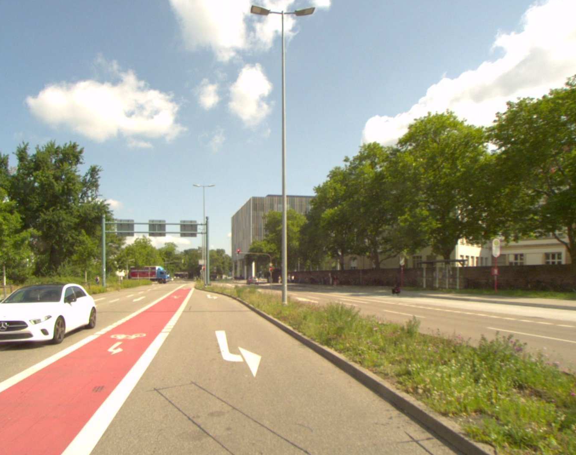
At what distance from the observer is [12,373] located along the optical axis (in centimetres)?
603

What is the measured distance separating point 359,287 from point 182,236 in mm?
20409

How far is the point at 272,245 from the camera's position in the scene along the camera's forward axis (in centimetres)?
7734

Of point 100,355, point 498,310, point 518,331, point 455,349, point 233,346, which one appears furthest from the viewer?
point 498,310

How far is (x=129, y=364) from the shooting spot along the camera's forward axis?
265 inches

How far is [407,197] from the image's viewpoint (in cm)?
4007

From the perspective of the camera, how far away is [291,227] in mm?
78850

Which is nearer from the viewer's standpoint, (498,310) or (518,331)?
(518,331)

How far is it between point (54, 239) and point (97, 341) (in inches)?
1683

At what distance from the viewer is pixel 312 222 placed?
2439 inches

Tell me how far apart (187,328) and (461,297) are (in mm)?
19805

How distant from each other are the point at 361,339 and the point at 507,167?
29740 millimetres

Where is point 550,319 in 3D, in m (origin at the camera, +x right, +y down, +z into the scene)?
(9.50, 3.50, 15.59)

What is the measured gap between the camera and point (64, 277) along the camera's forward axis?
41759 millimetres

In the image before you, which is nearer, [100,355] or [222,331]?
[100,355]

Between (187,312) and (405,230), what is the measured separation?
87.5 feet

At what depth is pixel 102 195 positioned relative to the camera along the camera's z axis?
51749mm

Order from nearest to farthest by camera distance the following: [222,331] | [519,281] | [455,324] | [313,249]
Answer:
[222,331] < [455,324] < [519,281] < [313,249]

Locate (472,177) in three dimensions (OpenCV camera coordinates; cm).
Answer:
(1434, -371, 3450)

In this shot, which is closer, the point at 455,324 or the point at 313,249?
the point at 455,324

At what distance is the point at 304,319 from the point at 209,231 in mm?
31547

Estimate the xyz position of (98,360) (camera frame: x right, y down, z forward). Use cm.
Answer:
(-385, 266, 708)

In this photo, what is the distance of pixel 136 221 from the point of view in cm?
3905
